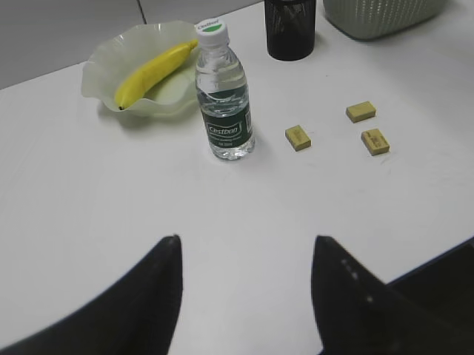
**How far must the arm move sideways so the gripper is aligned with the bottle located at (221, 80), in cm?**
Left 2.1 centimetres

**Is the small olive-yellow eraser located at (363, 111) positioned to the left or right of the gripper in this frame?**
Right

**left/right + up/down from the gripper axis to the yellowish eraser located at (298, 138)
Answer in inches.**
Right 2.9 inches / down 2.3 inches

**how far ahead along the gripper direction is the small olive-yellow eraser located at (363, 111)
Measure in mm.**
374 millimetres

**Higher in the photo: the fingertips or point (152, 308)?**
The fingertips

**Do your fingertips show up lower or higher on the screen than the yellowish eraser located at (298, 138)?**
Lower

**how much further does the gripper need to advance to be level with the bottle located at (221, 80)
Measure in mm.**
287 millimetres

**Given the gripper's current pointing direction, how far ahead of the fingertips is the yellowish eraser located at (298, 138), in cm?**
34.4 centimetres

